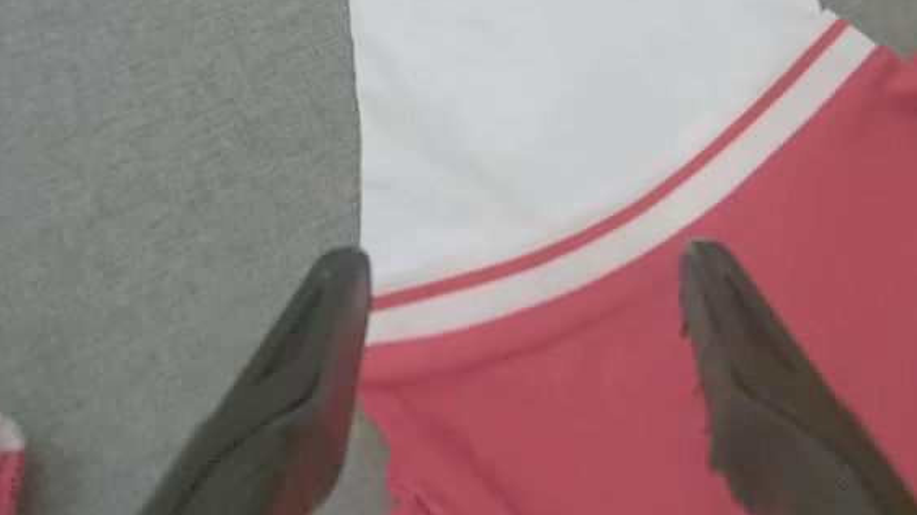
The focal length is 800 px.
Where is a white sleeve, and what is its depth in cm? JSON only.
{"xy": [553, 64], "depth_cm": 23.4}
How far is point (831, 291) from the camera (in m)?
0.212
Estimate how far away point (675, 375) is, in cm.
19.9
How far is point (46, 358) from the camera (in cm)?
19.0
